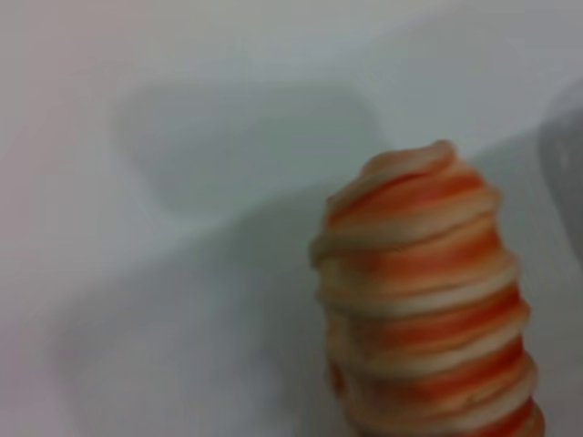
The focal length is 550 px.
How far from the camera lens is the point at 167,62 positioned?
237 millimetres

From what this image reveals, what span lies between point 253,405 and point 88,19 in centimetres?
17.5

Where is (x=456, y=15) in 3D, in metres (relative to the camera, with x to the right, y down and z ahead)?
(0.073, -0.088, 0.240)

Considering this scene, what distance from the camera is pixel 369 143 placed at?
227 millimetres

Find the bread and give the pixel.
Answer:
(424,301)

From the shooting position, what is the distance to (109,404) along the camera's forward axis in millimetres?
206

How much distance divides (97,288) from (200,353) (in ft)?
0.156

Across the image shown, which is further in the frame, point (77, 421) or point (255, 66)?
point (255, 66)

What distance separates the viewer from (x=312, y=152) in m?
0.227

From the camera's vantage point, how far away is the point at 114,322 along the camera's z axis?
0.213 meters

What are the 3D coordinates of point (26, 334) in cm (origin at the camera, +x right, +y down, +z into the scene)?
(-9.8, 4.3, 21.2)

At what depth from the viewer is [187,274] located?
0.709 ft

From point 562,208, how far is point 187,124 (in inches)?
6.07

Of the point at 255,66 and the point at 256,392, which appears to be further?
the point at 255,66

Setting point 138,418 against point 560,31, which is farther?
point 560,31

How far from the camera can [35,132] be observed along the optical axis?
9.07 inches

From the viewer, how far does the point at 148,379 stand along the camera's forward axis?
0.682 ft

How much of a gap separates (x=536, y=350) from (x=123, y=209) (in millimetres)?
167
